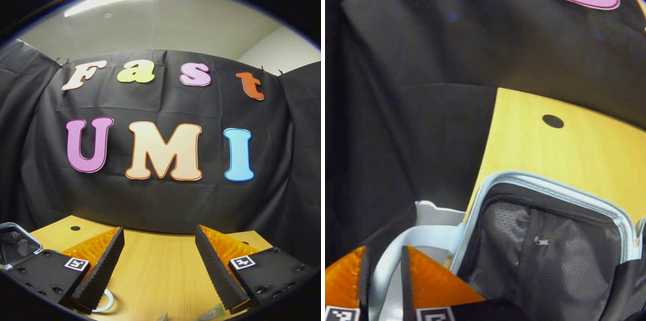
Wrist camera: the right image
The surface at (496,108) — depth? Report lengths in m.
0.501
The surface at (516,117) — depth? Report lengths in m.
0.487
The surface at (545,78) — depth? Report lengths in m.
0.550
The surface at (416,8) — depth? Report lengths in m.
0.398
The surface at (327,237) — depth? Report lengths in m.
0.411
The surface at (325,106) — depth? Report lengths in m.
0.346
